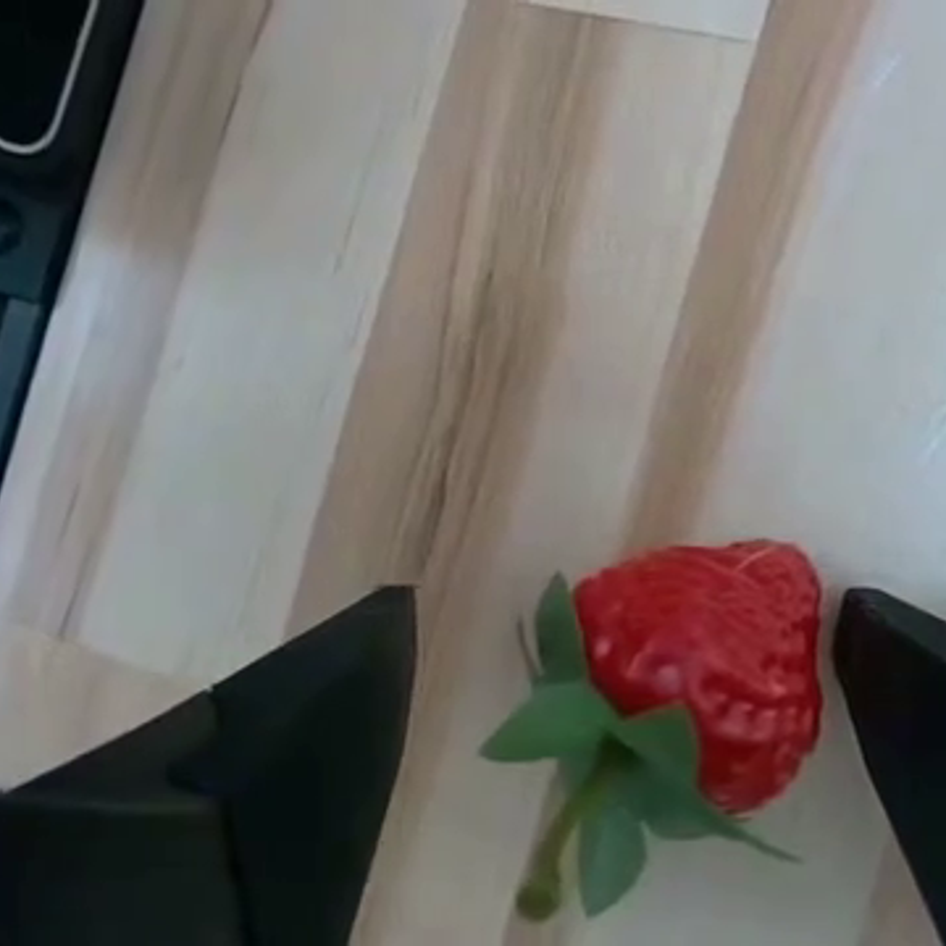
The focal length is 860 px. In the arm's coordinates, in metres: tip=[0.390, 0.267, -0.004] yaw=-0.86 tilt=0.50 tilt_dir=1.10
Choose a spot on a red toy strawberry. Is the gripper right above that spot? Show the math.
Red toy strawberry: pixel (668, 710)
Going straight down, the gripper lands at: (632, 623)
Offset right in the picture ≈ 0.005 m
Offset up in the picture ≈ -0.008 m
Picture right, in the arm's axes = (cos(yaw), sin(yaw)) = (cos(-0.86), sin(-0.86)) = (0.652, -0.758)
Picture up, in the arm's axes = (-sin(yaw), cos(yaw)) = (0.758, 0.652)
Move = offset right × picture right + offset up × picture up = 0.005 × (0.652, -0.758) + (-0.008) × (0.758, 0.652) = (-0.003, -0.009) m
Goal = tip + move = (0.390, 0.267) + (-0.003, -0.009) = (0.387, 0.258) m
Distance to move = √((-0.003)² + (-0.009)²) = 0.009 m
Lined up (within 0.02 m)? 0.009 < 0.02, so yes
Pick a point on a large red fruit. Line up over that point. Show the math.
Large red fruit: pixel (697, 616)
Going straight down, the gripper lands at: (632, 623)
Offset right in the picture ≈ 0.008 m
Offset up in the picture ≈ 0.002 m
Picture right, in the arm's axes = (cos(yaw), sin(yaw)) = (cos(-0.86), sin(-0.86)) = (0.652, -0.758)
Picture up, in the arm's axes = (-sin(yaw), cos(yaw)) = (0.758, 0.652)
Move = offset right × picture right + offset up × picture up = 0.008 × (0.652, -0.758) + 0.002 × (0.758, 0.652) = (0.007, -0.005) m
Goal = tip + move = (0.390, 0.267) + (0.007, -0.005) = (0.397, 0.262) m
Distance to move = √(0.007² + (-0.005)²) = 0.009 m
Lined up to begin with (within 0.02 m)? 0.009 < 0.02, so yes
